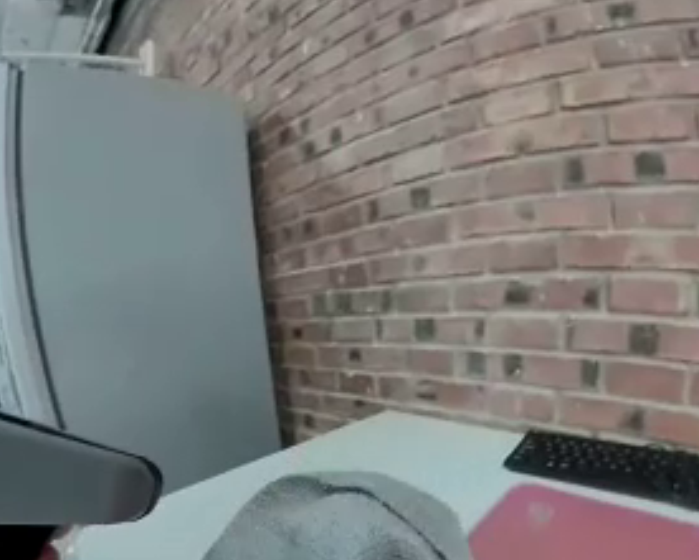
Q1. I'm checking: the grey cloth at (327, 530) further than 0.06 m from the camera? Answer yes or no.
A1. Yes

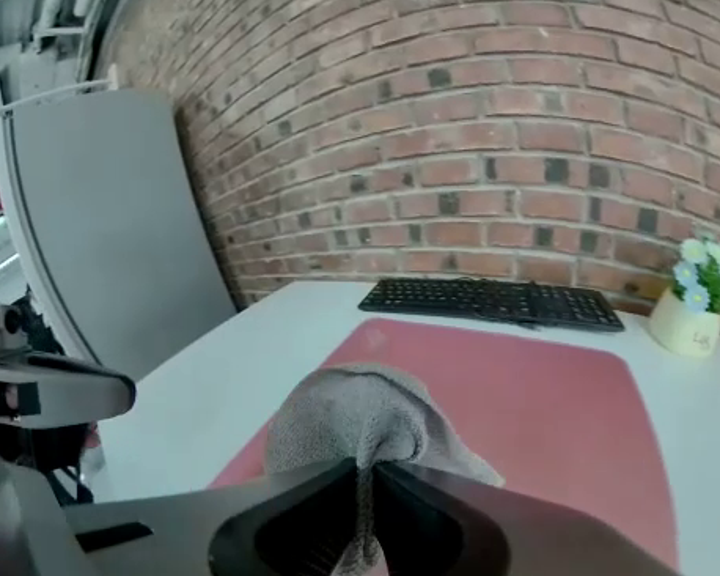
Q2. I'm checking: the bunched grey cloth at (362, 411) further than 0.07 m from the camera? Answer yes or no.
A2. Yes

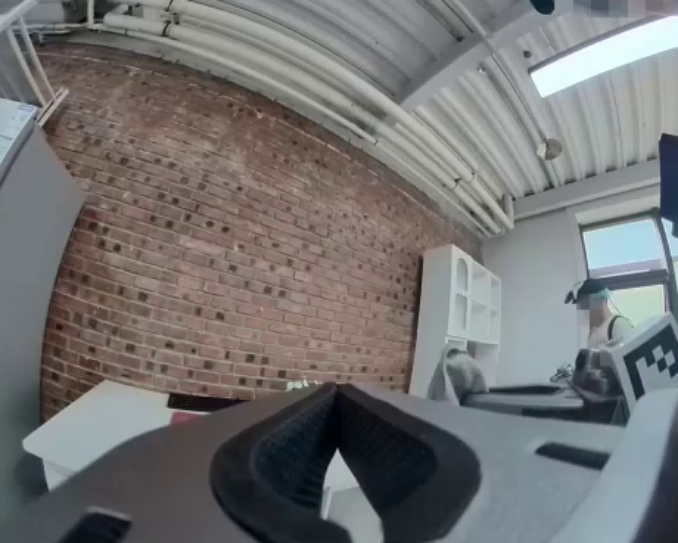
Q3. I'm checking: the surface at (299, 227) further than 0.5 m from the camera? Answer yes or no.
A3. Yes

